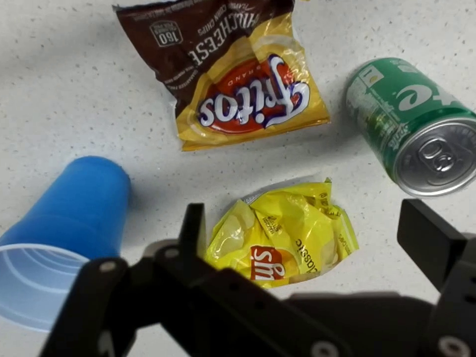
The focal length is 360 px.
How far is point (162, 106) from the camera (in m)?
0.287
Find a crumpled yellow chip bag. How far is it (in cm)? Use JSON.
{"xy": [285, 232], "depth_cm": 33.3}
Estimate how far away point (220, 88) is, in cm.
26.0
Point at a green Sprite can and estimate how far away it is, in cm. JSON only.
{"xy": [409, 109], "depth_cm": 20.6}
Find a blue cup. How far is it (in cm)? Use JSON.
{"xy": [83, 208], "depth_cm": 24.8}
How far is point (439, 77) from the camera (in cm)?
28.5
